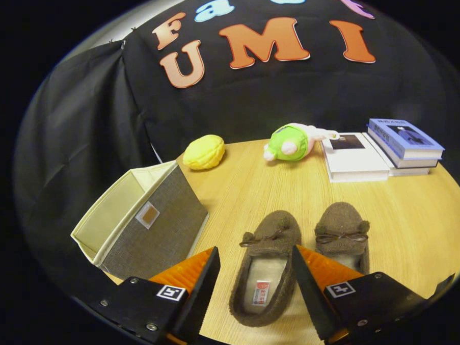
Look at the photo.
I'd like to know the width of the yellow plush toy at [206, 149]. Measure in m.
roughly 0.158 m
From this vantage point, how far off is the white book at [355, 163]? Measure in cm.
roughly 36.9 cm
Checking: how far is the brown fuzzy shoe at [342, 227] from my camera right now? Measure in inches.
roughly 7.9 in
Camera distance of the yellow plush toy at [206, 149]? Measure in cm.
roughly 55.5 cm
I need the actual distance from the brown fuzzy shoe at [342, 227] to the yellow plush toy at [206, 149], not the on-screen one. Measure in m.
roughly 0.499 m
